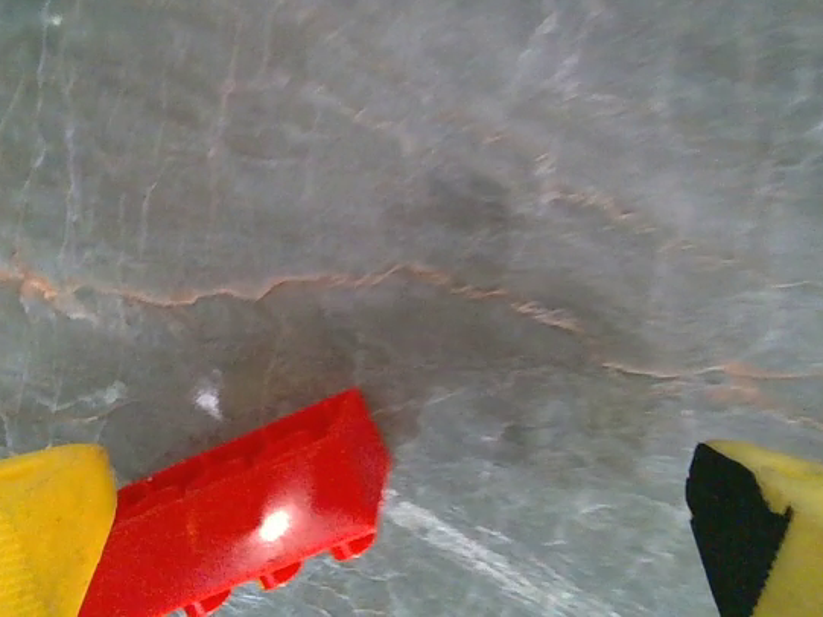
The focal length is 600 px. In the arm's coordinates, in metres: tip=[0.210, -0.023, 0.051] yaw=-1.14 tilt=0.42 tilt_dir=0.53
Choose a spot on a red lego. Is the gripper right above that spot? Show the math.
Red lego: at (245, 517)
Where the gripper would land: (400, 400)
Error right in the picture ~ -0.028 m
Error up in the picture ~ -0.015 m
Picture right, in the arm's axes = (cos(yaw), sin(yaw)) = (cos(-1.14), sin(-1.14)) = (0.418, -0.909)
Picture up, in the arm's axes = (-sin(yaw), cos(yaw)) = (0.909, 0.418)
Move = error right * picture right + error up * picture up = -0.028 * (0.418, -0.909) + (-0.015) * (0.909, 0.418) = (-0.025, 0.019) m
Goal = tip + move = (0.210, -0.023) + (-0.025, 0.019) = (0.185, -0.004) m
Length of the move = sqrt((-0.025)**2 + 0.019**2) = 0.031 m
Lined up (within 0.02 m)? 0.031 >= 0.02, so no
